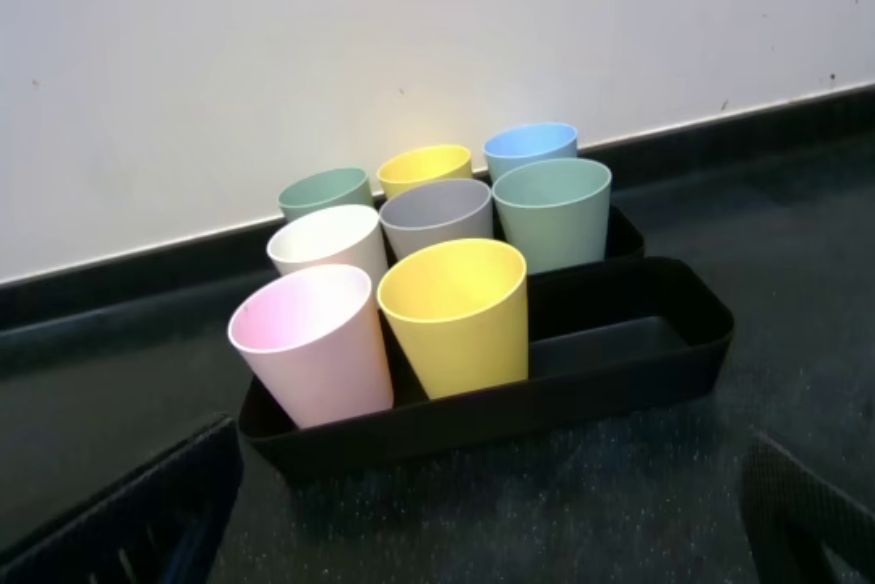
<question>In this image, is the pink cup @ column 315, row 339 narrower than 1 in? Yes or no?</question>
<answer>No.</answer>
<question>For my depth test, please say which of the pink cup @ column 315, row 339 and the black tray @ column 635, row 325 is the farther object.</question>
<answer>The black tray.</answer>
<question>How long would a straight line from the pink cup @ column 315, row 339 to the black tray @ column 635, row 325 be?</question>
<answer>0.207 m.</answer>
